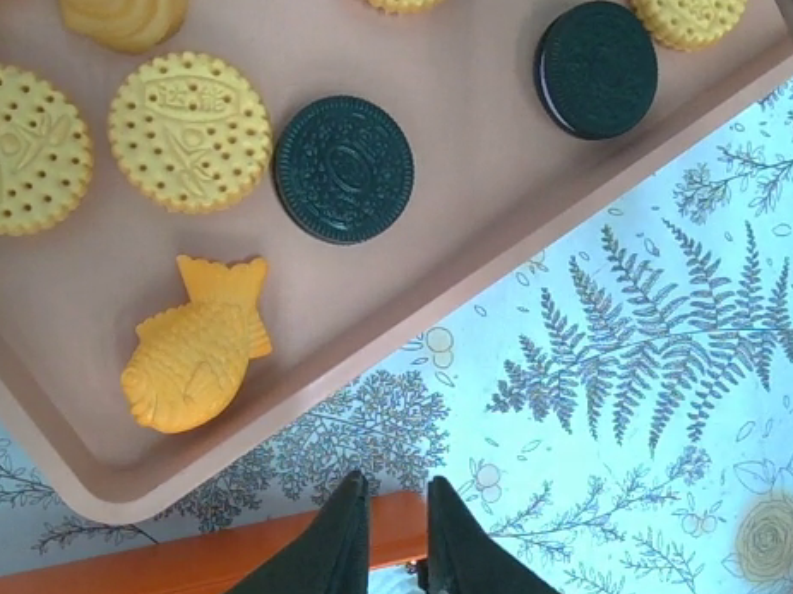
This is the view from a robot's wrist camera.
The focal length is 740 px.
[request] With the gripper at the image centre, which of its sides is more likely to bump the tray at pixel 31,305, left or right?
[reply] left
[request] Suppose the fish-shaped cookie at pixel 182,377 stays put and the black cookie at pixel 345,154 is blown away from it. Would the black cookie at pixel 345,154 drift to the right in the photo?
[reply] yes
[request] Because of the fish-shaped cookie at pixel 182,377, which side of the frame is the safe lane, left or right?
[reply] right
